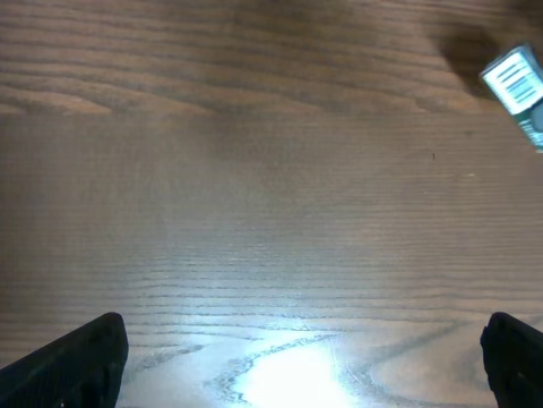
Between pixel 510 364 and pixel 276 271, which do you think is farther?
pixel 276 271

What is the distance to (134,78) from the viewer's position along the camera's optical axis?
0.946 feet

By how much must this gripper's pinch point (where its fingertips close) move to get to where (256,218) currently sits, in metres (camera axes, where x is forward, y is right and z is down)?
(0.200, -0.019, -0.023)

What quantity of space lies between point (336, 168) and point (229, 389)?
0.652 ft

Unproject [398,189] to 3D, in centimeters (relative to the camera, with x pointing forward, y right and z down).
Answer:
(29.9, 10.6, -1.2)

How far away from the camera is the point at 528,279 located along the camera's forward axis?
30.6 cm

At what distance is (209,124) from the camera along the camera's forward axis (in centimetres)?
29.1

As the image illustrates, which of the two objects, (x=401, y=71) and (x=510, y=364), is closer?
(x=510, y=364)

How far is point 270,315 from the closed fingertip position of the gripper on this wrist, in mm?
211

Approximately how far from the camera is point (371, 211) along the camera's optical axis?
29.9cm

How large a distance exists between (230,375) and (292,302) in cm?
7.7

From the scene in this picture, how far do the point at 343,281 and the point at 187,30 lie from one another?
23.4cm

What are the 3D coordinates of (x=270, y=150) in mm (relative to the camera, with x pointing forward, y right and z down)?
(294, 0, -43)

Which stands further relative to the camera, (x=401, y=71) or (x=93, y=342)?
(x=401, y=71)

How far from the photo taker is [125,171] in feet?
0.952

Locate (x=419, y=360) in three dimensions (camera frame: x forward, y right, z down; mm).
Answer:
(305, 127, 135)

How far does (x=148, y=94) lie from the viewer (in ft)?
0.948

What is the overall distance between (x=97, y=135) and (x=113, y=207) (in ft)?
0.183

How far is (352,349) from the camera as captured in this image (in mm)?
302

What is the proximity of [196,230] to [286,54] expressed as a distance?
156mm

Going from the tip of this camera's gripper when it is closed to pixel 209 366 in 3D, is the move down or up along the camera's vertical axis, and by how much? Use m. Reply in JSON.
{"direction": "down", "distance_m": 0.096}

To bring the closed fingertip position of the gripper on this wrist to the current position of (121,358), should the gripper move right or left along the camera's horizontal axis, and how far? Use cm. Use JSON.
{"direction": "left", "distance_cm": 4.6}

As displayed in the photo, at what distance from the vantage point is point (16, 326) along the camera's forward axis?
11.45 inches

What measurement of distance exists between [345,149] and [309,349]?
16.7 centimetres

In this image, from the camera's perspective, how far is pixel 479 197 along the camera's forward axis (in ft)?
0.992
